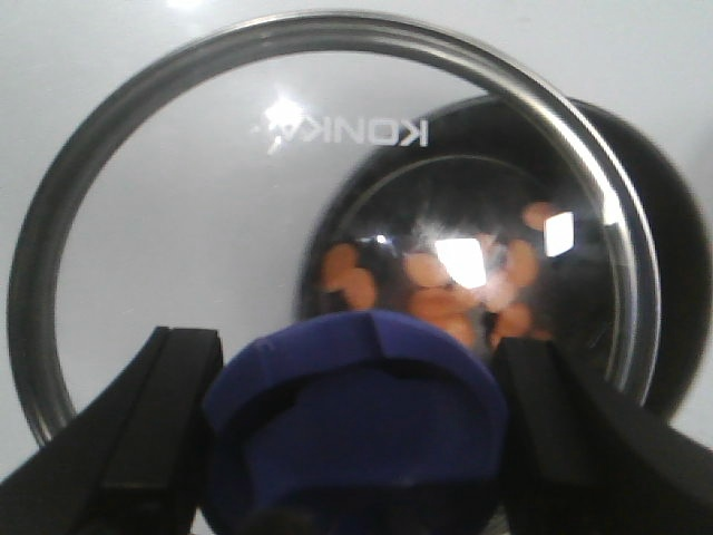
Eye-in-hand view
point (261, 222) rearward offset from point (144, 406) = 22.2 centimeters.
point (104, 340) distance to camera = 29.7 centimeters.
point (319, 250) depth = 24.5 centimeters.
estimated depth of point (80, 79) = 29.9 centimeters.
